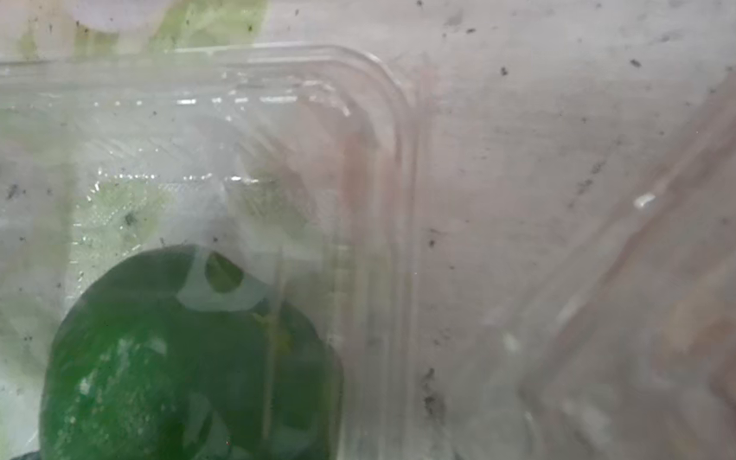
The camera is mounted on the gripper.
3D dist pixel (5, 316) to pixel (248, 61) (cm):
12.0
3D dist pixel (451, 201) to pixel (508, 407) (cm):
4.9
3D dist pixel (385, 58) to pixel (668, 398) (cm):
10.0
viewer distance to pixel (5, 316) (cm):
18.4
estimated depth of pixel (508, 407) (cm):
16.1
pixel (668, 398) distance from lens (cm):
15.6
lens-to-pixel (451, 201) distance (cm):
16.5
